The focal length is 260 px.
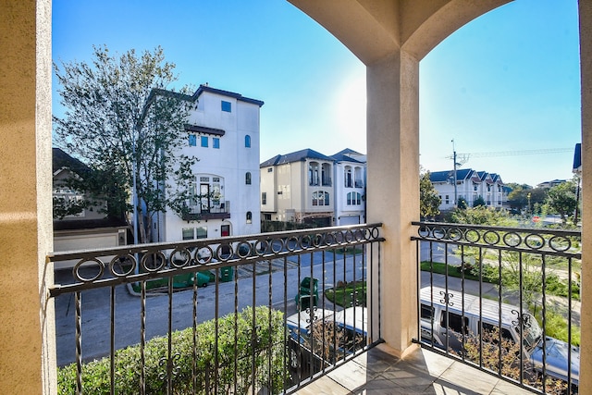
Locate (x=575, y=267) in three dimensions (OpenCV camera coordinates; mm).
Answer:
(5754, 1446, 5293)

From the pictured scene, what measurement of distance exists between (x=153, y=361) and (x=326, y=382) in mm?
1812

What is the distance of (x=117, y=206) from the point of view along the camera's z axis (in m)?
9.56

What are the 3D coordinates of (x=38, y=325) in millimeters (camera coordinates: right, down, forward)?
(-788, 390, 787)

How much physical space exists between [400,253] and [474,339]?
13.3 ft

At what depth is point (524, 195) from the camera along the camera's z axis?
8188mm

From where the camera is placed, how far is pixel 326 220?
17.8 meters

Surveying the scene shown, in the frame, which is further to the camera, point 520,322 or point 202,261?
point 520,322

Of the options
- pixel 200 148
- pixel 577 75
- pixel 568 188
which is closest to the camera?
pixel 577 75

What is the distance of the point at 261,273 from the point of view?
403 inches

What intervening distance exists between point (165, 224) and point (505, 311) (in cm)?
1106

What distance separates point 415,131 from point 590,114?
101 cm

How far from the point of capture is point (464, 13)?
1.80m

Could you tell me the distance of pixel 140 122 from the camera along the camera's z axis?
9.60 meters

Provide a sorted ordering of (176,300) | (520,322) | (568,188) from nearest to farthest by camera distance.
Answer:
1. (520,322)
2. (568,188)
3. (176,300)

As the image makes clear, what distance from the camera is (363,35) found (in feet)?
6.43

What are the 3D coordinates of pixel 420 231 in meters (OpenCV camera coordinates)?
(1.04, 0.29, 2.16)

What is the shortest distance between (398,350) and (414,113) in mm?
1857

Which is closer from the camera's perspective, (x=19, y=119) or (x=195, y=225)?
(x=19, y=119)

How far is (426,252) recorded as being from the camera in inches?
518

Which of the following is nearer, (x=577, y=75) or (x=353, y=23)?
(x=577, y=75)

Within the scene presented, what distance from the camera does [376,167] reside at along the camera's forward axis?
209 centimetres

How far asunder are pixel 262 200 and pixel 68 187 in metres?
11.4
